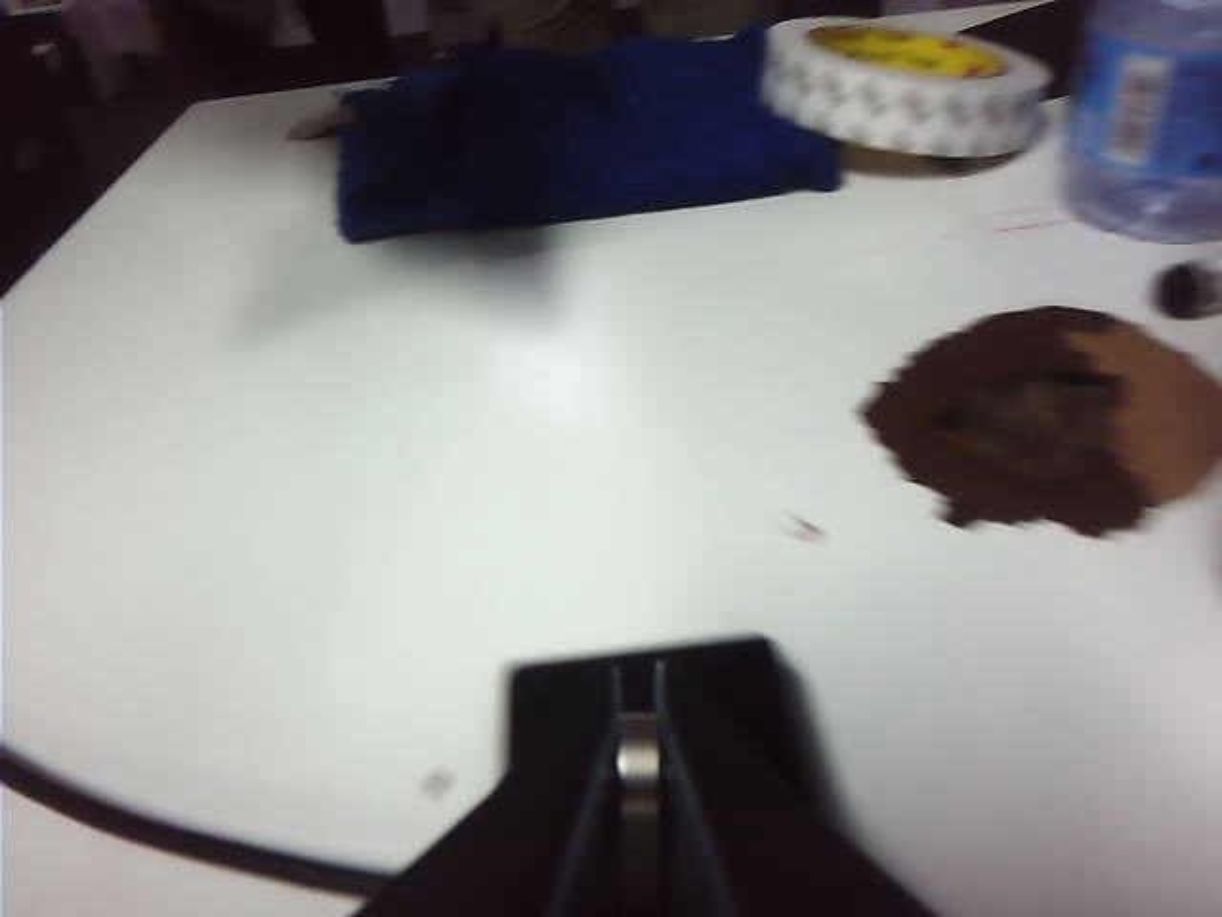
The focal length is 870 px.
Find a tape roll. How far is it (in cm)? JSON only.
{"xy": [905, 79], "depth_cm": 32.6}
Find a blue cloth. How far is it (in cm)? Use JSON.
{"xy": [571, 136], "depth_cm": 38.5}
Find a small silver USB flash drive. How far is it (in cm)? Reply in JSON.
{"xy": [636, 755], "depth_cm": 9.2}
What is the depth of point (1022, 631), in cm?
17.5
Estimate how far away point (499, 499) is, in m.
0.219
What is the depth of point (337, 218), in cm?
37.8
